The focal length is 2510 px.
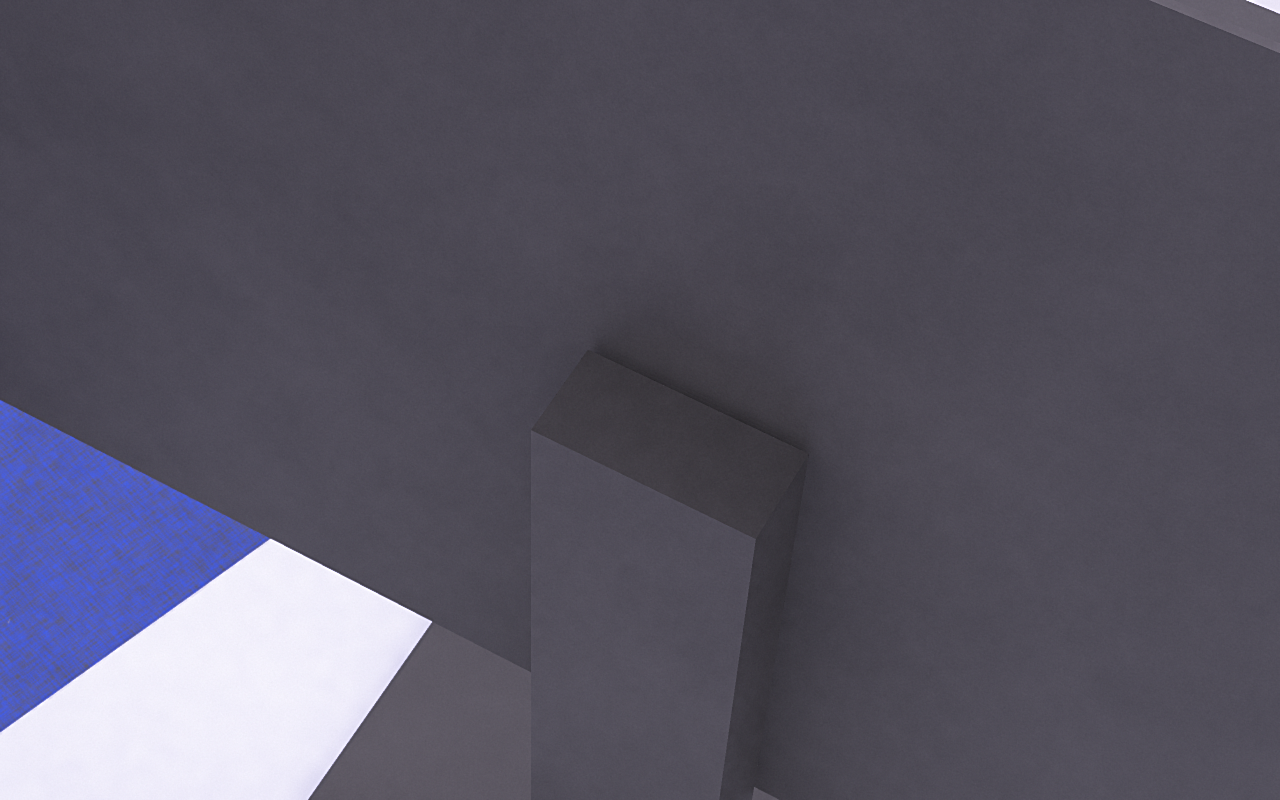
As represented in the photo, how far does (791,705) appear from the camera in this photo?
2.084ft

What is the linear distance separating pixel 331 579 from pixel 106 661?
0.257ft

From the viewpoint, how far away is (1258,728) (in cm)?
53.7

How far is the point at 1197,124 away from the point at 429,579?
1.064 feet

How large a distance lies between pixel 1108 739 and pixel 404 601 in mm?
220

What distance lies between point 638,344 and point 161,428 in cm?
20.4

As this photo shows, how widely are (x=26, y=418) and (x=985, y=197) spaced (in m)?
1.448

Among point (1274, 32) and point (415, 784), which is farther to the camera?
point (415, 784)

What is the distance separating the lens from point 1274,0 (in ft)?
3.326

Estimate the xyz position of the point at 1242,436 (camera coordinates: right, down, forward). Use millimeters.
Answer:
(112, 7, 468)

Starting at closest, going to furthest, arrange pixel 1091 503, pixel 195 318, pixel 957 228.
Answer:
1. pixel 957 228
2. pixel 1091 503
3. pixel 195 318

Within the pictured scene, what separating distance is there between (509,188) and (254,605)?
0.344 m

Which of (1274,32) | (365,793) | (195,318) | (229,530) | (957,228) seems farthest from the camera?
(229,530)

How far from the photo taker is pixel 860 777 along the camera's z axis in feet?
2.117

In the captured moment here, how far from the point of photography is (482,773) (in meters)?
0.795

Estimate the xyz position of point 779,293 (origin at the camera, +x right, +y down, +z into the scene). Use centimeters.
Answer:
(2.8, -2.2, 50.8)

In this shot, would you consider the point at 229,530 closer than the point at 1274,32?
No

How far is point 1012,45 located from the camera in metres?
0.423

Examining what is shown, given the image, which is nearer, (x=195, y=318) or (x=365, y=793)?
(x=195, y=318)

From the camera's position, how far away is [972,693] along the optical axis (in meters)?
0.586

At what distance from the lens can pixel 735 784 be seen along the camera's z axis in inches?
25.45

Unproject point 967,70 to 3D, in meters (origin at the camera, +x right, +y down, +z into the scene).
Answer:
(0.056, -0.057, 0.433)

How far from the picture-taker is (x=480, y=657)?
0.818m
